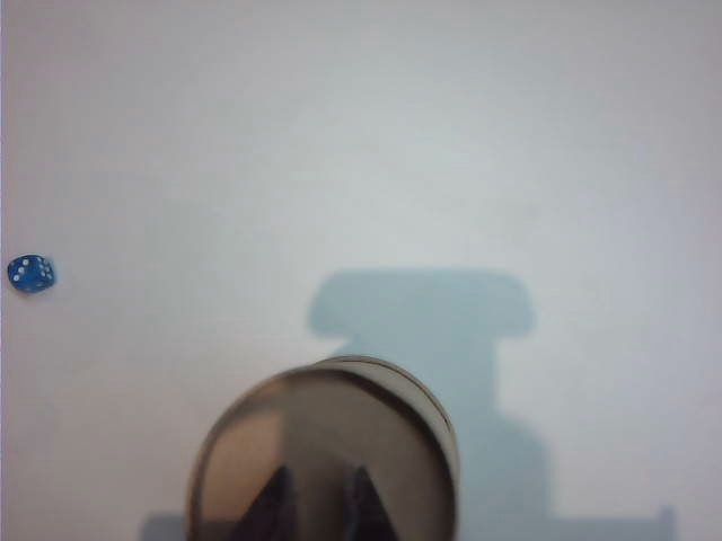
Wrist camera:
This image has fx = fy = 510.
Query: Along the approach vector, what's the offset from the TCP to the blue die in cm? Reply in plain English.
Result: About 10.5 cm, forward only.
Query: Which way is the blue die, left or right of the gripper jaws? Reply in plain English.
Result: From what I can see, left.
